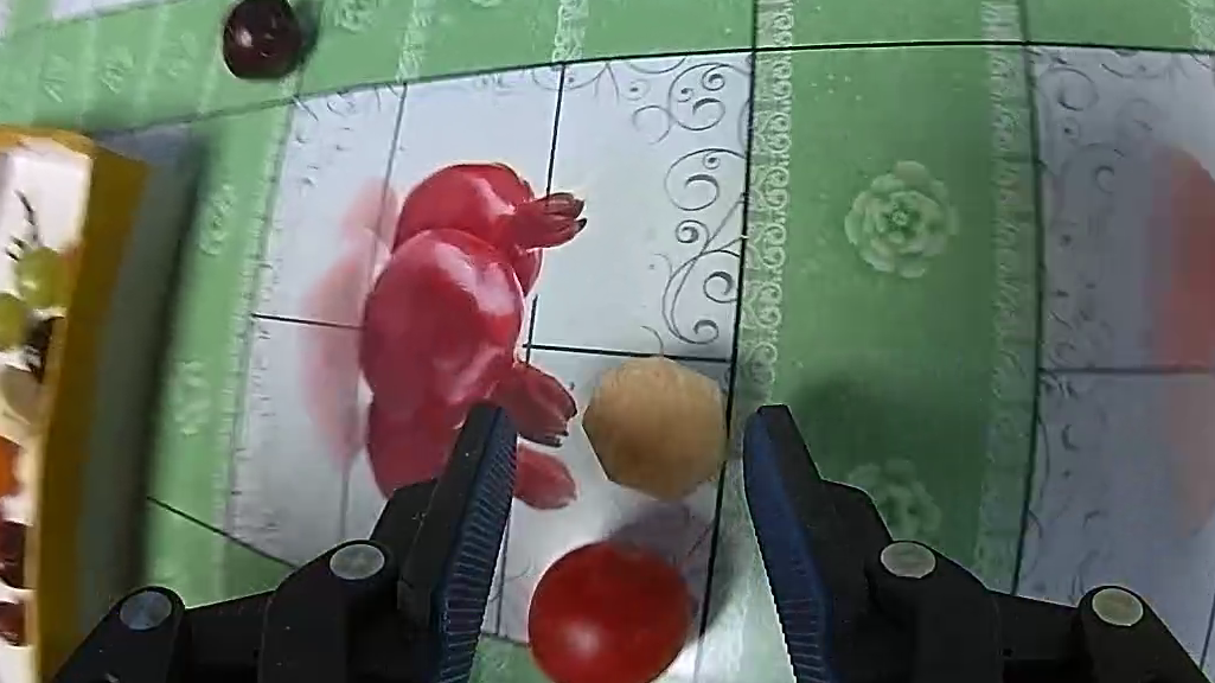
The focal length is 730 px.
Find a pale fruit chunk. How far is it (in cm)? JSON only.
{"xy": [658, 416], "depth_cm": 13.0}
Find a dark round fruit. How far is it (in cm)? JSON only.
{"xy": [262, 42], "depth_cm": 20.0}
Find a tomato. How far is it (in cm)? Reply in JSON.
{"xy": [612, 614], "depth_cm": 11.6}
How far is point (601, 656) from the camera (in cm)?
11.5
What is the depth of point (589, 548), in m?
0.128
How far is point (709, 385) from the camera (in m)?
0.139
